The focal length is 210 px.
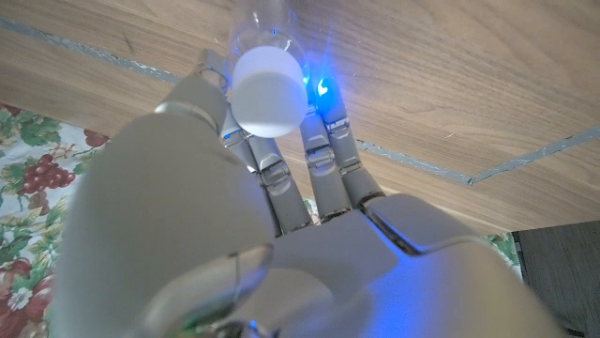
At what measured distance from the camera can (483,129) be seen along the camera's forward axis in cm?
23.0

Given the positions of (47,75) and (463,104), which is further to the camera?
(47,75)

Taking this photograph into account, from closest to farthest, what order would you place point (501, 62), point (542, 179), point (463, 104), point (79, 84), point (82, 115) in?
point (501, 62) → point (463, 104) → point (542, 179) → point (79, 84) → point (82, 115)

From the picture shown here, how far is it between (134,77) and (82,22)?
0.221 ft

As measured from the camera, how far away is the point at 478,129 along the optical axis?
23.1cm

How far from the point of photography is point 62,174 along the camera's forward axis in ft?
1.469

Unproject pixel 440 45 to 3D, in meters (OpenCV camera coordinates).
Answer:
(0.119, -0.096, 0.172)

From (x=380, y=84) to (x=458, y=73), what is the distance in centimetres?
6.5

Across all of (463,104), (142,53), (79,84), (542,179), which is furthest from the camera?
(79,84)

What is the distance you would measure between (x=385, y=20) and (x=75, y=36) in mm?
351

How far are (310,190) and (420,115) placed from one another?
28.3cm

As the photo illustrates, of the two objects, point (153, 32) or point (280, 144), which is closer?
point (153, 32)

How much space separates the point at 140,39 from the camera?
0.778 ft

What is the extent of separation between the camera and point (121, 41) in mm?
246

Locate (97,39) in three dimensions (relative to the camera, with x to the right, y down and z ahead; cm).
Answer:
(-23.8, -14.7, 25.2)

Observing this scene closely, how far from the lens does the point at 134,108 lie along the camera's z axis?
36.3 cm

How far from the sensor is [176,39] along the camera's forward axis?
0.226 meters

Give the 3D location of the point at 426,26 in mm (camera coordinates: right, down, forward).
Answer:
(101, -105, 163)

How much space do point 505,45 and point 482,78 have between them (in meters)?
0.027

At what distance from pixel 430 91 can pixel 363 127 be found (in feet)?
0.268

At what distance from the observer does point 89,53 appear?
0.901 ft

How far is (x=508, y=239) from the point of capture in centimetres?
51.2

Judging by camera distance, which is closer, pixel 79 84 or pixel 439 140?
pixel 439 140
